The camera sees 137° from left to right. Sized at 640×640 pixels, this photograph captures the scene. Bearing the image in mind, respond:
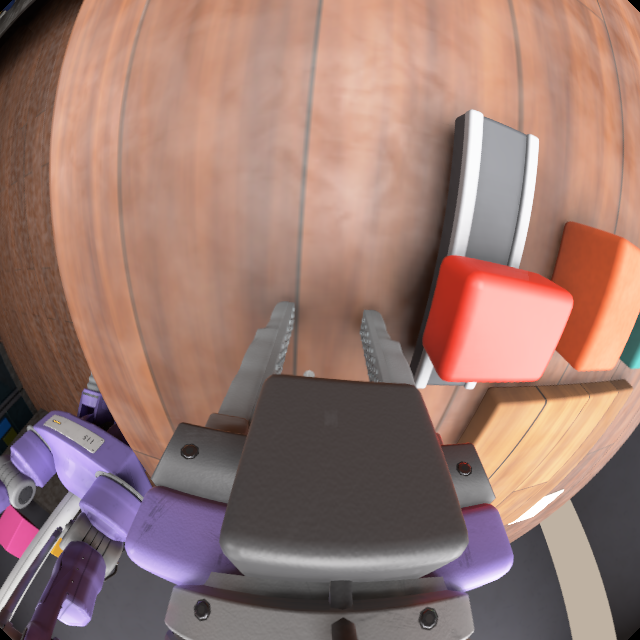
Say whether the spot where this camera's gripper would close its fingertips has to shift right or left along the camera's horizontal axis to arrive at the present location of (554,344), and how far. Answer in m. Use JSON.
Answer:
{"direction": "right", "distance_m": 0.104}

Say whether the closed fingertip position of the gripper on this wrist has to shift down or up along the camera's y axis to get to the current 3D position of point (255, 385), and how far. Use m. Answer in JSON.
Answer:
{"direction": "down", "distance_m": 0.025}

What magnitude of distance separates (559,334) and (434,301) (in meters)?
0.065

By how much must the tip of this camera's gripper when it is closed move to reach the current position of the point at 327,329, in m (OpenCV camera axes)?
(0.000, 0.008, 0.004)

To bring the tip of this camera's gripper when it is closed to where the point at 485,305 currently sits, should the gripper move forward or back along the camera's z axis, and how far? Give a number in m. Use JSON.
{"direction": "back", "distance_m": 0.084}

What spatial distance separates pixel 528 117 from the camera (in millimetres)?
97

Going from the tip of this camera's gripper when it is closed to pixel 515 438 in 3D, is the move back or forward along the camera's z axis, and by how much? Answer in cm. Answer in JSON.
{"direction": "forward", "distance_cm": 2.0}

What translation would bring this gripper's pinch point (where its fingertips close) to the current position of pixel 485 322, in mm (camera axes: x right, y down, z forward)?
(58, 2, -81)

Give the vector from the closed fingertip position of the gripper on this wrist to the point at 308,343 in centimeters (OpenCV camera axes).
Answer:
(-1.3, 1.7, 1.0)

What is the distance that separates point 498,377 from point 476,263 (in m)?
0.052

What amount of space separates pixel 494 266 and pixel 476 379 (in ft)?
0.163

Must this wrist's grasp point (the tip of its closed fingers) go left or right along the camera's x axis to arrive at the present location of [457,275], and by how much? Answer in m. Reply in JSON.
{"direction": "right", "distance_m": 0.048}

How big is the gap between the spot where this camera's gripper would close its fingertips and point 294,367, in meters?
0.047

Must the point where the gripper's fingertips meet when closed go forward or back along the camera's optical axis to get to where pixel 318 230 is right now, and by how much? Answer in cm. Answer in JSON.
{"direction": "back", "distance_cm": 2.4}

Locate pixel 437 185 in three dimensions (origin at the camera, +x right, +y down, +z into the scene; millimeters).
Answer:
(66, -76, 128)

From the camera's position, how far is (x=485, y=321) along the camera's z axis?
88 mm

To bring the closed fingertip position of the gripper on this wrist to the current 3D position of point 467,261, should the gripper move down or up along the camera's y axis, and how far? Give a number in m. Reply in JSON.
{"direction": "up", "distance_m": 0.022}

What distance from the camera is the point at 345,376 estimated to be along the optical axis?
0.190 meters

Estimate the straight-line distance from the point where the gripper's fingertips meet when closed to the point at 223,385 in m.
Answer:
0.104

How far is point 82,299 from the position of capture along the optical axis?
0.568 feet
